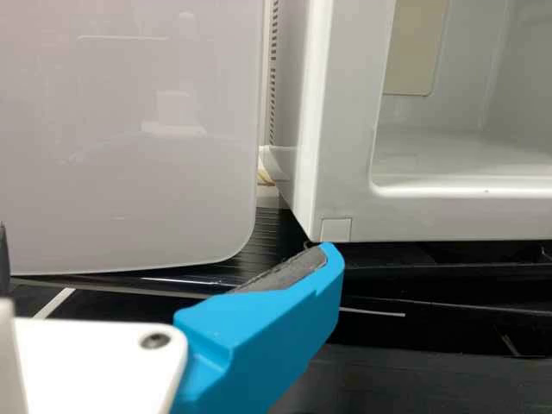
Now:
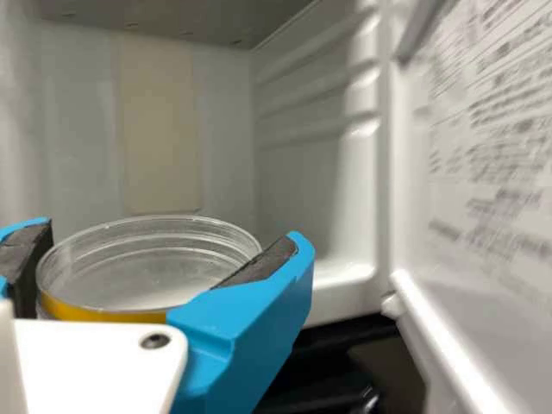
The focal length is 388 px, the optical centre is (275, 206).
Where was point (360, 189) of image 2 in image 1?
out of view
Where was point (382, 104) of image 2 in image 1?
out of view
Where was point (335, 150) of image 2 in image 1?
out of view
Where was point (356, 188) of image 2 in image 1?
out of view
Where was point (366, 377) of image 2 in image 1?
out of view
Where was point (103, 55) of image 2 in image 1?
out of view
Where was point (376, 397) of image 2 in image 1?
out of view
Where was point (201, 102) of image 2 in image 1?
out of view
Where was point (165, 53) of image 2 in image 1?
out of view
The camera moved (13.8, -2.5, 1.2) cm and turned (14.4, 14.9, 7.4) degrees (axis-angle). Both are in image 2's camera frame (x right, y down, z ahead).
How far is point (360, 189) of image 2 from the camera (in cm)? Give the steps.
Match in image 1: out of view, so can't triangulate
Estimated depth ≈ 32.8 cm
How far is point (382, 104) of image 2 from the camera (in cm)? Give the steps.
Match in image 1: out of view, so can't triangulate
Estimated depth ≈ 30.3 cm
